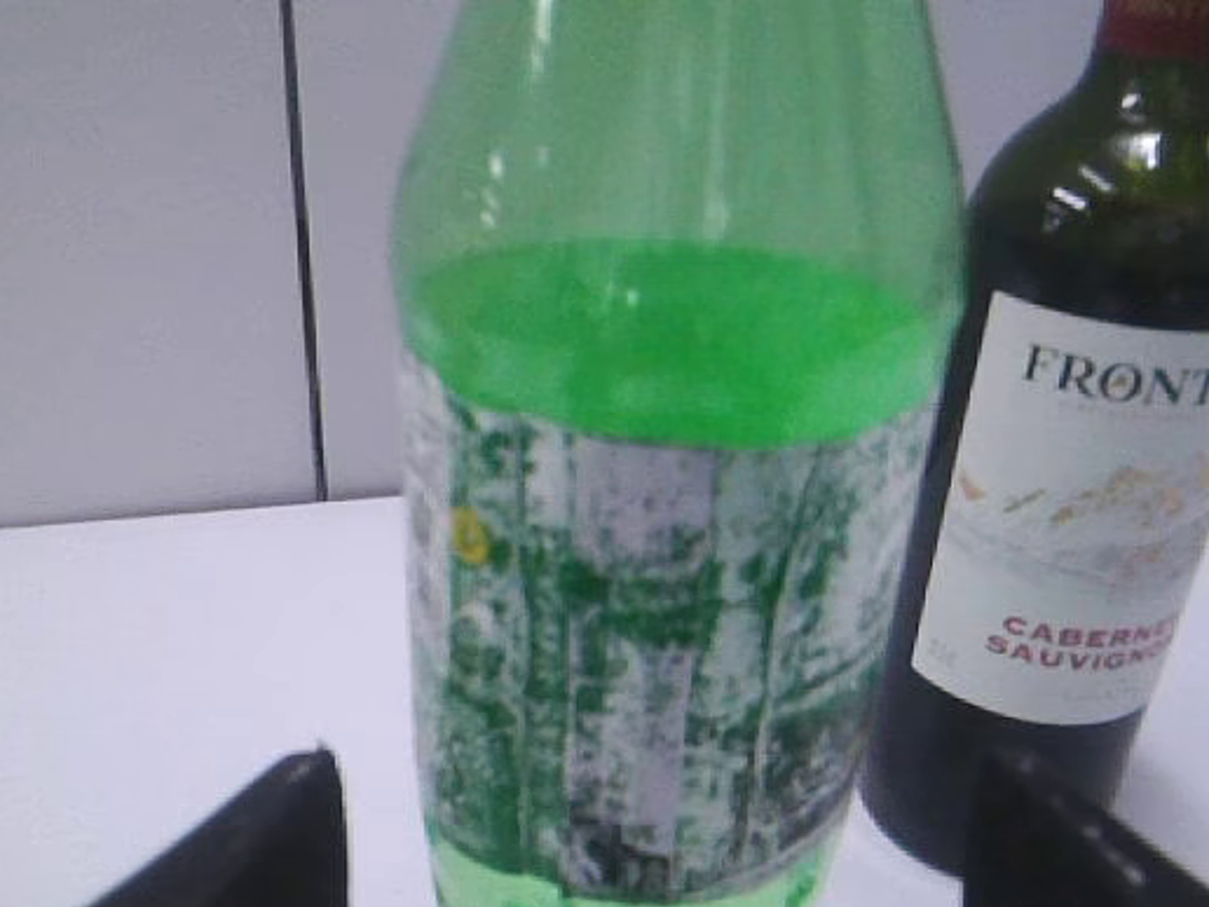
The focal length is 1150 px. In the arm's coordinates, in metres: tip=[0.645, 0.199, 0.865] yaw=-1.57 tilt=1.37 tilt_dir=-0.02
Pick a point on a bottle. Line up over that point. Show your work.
Bottle: at (1135, 228)
Spot straight below the gripper: below the image
Gap right in the image ≈ 0.079 m
Gap up in the image ≈ 0.112 m
Image right, in the arm's axes = (cos(yaw), sin(yaw)) = (cos(-1.57), sin(-1.57)) = (0.001, -1.000)
Image up, in the arm's axes = (-sin(yaw), cos(yaw)) = (1.000, 0.001)
Move = gap right * image right + gap up * image up = 0.079 * (0.001, -1.000) + 0.112 * (1.000, 0.001) = (0.112, -0.079) m
New position = tip + move = (0.645, 0.199) + (0.112, -0.079) = (0.757, 0.120) m
Distance to move = sqrt(0.112^2 + (-0.079)^2) = 0.137 m
Already lined up (within 0.02 m)? 0.137 >= 0.02, so no
